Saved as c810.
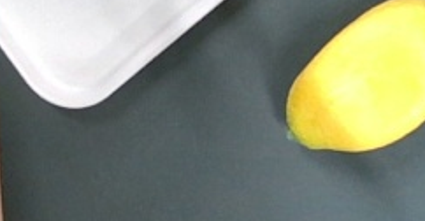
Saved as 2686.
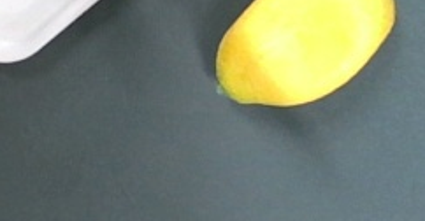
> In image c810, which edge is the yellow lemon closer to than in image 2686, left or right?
right
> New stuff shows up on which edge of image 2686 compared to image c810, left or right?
right
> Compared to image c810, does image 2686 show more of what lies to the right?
yes
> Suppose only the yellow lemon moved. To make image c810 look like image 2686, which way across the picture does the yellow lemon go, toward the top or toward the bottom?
toward the top
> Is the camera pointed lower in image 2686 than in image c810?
yes
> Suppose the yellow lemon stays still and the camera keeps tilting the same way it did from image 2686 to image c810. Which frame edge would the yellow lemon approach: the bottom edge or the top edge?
the bottom edge
